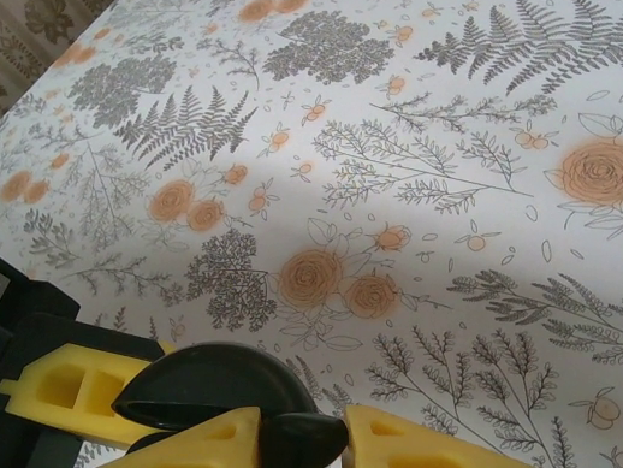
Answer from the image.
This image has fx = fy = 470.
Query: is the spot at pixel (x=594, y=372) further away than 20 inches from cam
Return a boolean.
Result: False
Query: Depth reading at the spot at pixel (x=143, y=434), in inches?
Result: The spot at pixel (x=143, y=434) sits about 4.4 inches away.
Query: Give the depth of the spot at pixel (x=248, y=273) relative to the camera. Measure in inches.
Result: Maybe 12.0 inches.
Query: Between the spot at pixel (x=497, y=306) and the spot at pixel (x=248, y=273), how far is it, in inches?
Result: About 5.9 inches apart.
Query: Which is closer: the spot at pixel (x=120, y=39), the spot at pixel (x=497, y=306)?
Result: The spot at pixel (x=497, y=306), it seems.
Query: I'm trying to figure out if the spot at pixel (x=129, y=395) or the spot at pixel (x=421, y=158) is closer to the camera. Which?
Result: The spot at pixel (x=129, y=395) sits closer.
